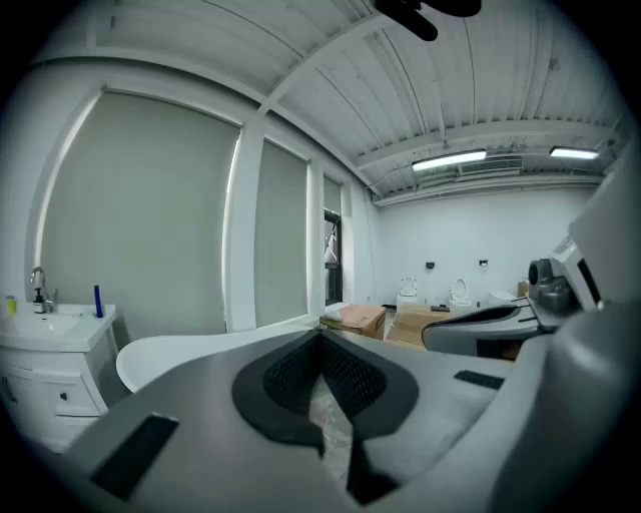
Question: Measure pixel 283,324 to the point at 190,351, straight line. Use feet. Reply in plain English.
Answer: The vector from pixel 283,324 to the point at 190,351 has a length of 3.2 feet.

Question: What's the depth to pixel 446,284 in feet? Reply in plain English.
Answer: The z-distance from the camera to pixel 446,284 is 8.6 feet.

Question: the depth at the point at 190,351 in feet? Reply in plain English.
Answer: The distance between the lens and the point at 190,351 is 2.4 feet.

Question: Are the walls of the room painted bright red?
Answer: No, the walls are white.

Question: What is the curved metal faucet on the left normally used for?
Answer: It is used to run water into the sink.

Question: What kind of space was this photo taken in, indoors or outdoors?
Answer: Indoors, in a large white room

